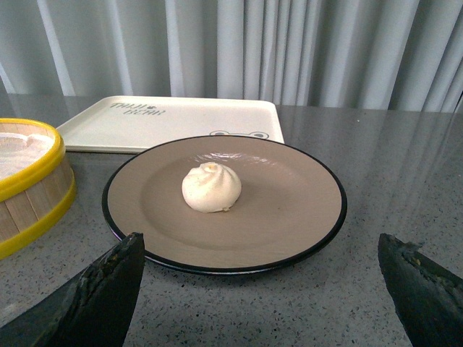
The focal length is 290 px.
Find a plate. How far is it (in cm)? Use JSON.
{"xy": [290, 209], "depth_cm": 27.8}
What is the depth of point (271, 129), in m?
0.53
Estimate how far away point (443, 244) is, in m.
0.28
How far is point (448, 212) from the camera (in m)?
0.32
